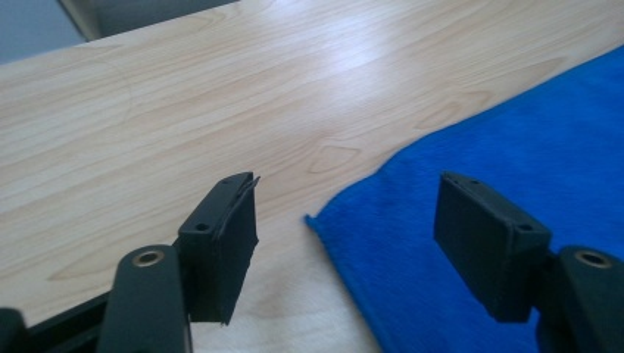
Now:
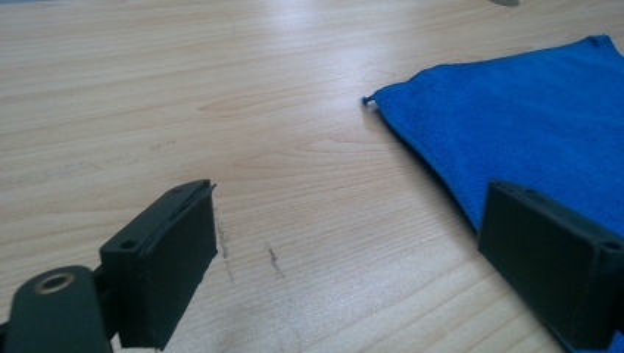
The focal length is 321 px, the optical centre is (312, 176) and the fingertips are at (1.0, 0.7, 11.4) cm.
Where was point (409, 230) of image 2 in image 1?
out of view
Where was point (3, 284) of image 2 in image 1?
out of view
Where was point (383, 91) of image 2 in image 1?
[332, 210]
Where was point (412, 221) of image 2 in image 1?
out of view
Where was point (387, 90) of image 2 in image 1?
[340, 202]
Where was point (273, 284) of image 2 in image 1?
out of view
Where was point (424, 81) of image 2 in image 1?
[398, 175]
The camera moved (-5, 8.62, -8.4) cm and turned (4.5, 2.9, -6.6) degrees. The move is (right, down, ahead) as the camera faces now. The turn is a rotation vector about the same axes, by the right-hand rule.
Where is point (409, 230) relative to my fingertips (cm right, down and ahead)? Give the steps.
Same point in image 1: out of view, so can't triangulate
Depth: about 17.1 cm
Right of the camera = (x - centre x) * depth / focal length = (409 - 312) * 17.1 / 321 = 5.2 cm
Down from the camera = (y - centre y) * depth / focal length = (230 - 176) * 17.1 / 321 = 2.9 cm
Offset = (right, down, depth) - fingertips = (5.2, 2.9, 17.1) - (1.0, 0.7, 11.4) = (4.2, 2.2, 5.7) cm
Is that point where the fingertips would close? no
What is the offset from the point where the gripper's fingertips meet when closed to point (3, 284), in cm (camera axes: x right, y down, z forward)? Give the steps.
Same point in image 1: out of view, so can't triangulate
Depth: about 13.4 cm
Right of the camera = (x - centre x) * depth / focal length = (3 - 312) * 13.4 / 321 = -12.9 cm
Down from the camera = (y - centre y) * depth / focal length = (284 - 176) * 13.4 / 321 = 4.5 cm
Offset = (right, down, depth) - fingertips = (-12.9, 4.5, 13.4) - (1.0, 0.7, 11.4) = (-13.9, 3.8, 2.0) cm
Is that point where the fingertips would close? no
